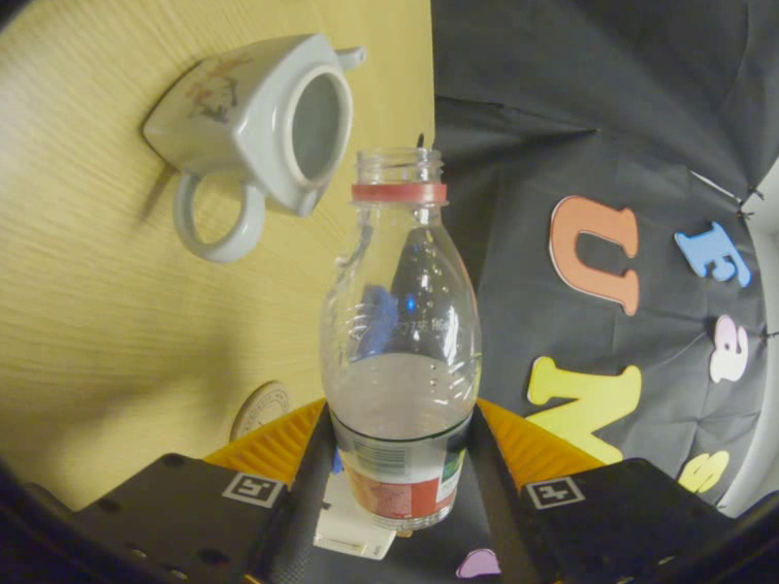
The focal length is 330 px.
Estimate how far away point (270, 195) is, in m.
0.11
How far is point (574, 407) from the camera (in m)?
0.56
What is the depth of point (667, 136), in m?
0.82
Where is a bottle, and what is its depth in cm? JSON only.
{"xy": [401, 336], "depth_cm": 9.0}
